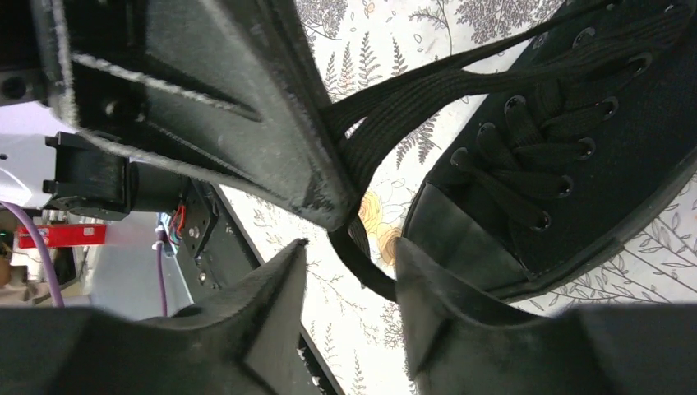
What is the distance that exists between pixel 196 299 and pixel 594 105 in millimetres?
438

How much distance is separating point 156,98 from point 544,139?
0.467ft

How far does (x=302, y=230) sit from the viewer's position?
314 mm

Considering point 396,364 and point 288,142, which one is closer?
point 288,142

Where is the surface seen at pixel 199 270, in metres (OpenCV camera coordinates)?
(-0.186, 0.084, 0.431)

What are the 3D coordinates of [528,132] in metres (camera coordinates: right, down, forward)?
(0.073, -0.028, 0.146)

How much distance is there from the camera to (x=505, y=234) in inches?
6.19

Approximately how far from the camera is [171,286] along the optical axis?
0.489 m

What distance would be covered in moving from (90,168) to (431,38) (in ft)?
1.188

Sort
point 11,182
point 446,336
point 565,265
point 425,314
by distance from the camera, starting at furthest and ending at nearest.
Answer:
point 11,182 → point 565,265 → point 425,314 → point 446,336

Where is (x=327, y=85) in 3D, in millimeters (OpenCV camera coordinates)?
(-21, -100, 305)

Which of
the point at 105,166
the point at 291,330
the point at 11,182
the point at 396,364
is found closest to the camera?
the point at 291,330

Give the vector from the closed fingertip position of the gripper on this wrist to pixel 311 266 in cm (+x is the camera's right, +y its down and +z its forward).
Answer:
(-3.3, 3.7, 15.3)

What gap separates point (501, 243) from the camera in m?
0.158

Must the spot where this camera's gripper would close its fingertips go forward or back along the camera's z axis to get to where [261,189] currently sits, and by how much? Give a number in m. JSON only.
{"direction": "back", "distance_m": 0.045}

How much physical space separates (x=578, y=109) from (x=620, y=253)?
7.2 centimetres

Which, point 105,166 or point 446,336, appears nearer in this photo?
point 446,336

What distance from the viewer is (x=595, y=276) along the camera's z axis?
0.168m

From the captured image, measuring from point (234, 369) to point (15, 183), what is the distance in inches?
15.51

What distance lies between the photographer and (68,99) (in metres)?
0.094

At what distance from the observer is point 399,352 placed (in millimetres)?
238

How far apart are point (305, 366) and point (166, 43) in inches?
10.71

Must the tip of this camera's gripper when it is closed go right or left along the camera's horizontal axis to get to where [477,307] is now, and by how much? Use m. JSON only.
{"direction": "right", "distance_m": 0.028}

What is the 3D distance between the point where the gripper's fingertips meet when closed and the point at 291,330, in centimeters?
4.4

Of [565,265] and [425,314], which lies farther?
[565,265]

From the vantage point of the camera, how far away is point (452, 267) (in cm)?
17.5

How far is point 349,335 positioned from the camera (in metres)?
0.268
